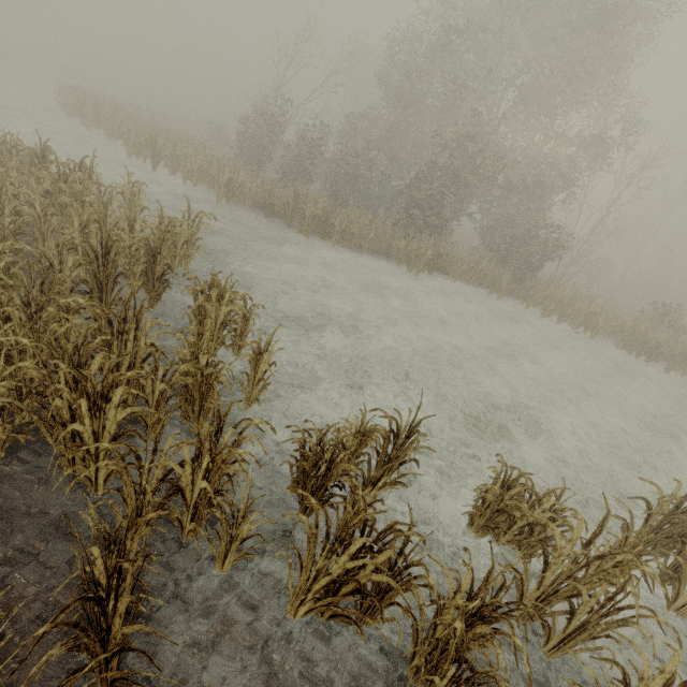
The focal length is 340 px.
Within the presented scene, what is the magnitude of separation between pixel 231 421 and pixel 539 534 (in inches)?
185

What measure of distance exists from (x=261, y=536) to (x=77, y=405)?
7.06 ft

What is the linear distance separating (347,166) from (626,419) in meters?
19.5

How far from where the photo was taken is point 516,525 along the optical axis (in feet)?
14.3

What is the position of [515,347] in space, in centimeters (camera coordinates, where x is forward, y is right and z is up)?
(1325, 665, -14)

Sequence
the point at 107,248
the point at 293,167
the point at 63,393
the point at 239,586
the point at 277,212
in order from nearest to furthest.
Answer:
1. the point at 63,393
2. the point at 239,586
3. the point at 107,248
4. the point at 277,212
5. the point at 293,167

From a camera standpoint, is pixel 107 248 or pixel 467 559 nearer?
pixel 467 559

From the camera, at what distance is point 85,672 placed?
1755 millimetres

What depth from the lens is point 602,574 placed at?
3.49m

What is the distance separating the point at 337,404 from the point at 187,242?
585 centimetres

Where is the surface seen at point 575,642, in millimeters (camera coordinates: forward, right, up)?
(3533, 2390, -3075)

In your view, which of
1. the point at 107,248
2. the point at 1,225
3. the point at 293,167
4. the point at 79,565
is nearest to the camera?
the point at 79,565

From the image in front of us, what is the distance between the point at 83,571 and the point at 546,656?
478 cm

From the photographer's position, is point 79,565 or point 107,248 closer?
point 79,565

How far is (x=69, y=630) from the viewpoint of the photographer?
9.39ft

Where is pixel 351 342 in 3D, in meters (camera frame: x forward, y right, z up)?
(9.05, 0.21, 0.01)

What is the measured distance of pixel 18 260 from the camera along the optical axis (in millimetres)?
5148

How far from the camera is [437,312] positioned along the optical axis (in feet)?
44.9

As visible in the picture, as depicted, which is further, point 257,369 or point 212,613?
point 257,369

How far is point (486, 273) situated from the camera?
1973cm

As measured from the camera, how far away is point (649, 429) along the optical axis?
1059 centimetres

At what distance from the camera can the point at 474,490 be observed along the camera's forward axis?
5.11 m

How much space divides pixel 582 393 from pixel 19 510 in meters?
13.7
